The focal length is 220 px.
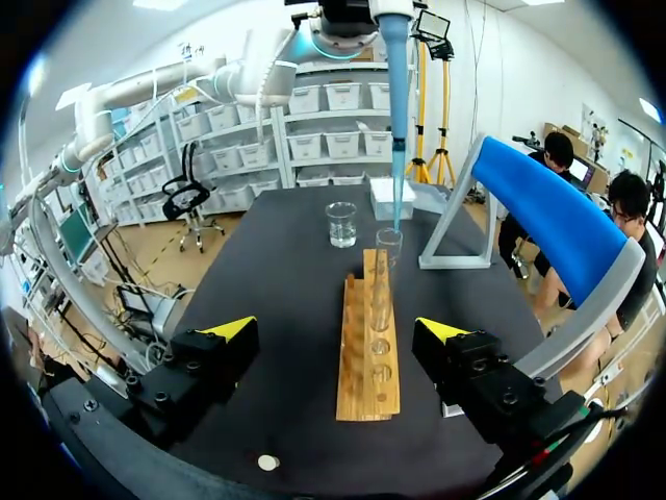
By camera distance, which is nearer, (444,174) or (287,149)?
(287,149)

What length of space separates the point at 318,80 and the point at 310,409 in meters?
2.321

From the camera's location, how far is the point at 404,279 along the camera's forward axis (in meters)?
0.398

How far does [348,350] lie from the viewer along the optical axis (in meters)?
0.282

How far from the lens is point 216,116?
1.541 meters

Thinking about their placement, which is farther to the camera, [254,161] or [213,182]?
[213,182]

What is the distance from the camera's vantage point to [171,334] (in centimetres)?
81.8

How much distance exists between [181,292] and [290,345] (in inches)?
61.32

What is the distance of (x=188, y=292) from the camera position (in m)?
1.378

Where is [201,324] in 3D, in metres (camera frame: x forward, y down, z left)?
(0.332, 0.152, 0.253)

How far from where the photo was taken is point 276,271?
1.448ft

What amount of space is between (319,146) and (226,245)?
1.486 metres

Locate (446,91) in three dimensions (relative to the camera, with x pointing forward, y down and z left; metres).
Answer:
(1.393, -1.315, -0.952)

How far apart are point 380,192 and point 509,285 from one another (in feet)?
1.273

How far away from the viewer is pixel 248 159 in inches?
70.00

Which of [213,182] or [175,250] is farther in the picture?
[213,182]

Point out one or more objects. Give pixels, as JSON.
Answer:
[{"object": "test tube", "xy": [385, 273]}]

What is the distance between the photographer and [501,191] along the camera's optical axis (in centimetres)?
20.9
